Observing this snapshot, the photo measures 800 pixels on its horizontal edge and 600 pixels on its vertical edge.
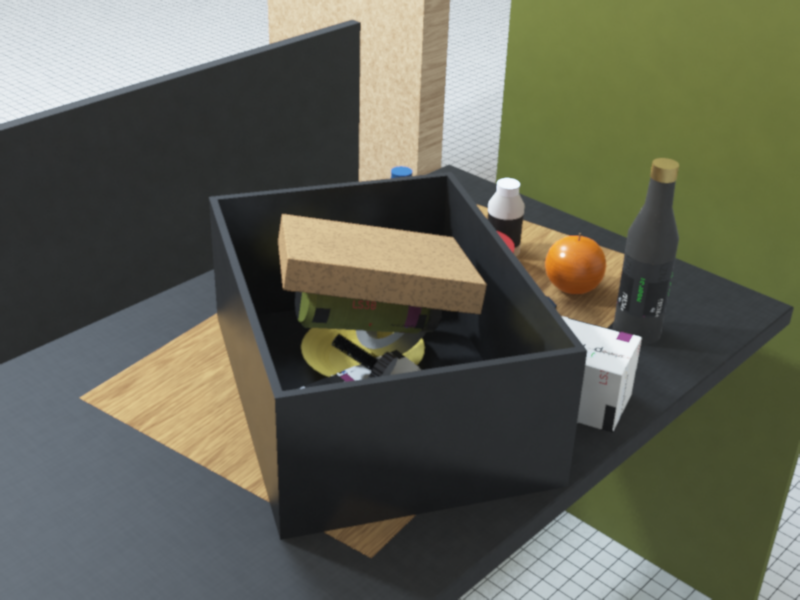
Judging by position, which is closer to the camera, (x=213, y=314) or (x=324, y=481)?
(x=324, y=481)

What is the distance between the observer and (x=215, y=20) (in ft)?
14.941

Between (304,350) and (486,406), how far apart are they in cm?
31.4

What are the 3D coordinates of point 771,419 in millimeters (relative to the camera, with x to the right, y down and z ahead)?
(578, 186, 1711)

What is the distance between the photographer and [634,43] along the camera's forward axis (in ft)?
5.344

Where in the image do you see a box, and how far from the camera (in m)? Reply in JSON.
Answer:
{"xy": [377, 265], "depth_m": 1.103}

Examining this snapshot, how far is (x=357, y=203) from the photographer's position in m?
1.340

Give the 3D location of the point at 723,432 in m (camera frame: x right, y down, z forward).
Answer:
(0.525, 0.215, 1.786)

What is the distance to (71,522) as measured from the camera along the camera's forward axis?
3.502 feet

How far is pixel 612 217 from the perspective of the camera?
1778 millimetres

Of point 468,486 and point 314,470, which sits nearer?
point 314,470

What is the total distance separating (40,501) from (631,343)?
644 millimetres

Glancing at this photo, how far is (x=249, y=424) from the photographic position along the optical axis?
1.183 metres

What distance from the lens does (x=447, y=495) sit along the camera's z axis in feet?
3.572

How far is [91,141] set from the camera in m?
1.518

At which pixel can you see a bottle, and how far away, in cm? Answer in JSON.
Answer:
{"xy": [507, 211], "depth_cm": 148.8}

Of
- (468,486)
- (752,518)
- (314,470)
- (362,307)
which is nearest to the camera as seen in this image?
(314,470)

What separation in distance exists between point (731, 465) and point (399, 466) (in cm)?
93.3

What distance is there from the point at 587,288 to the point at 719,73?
390mm
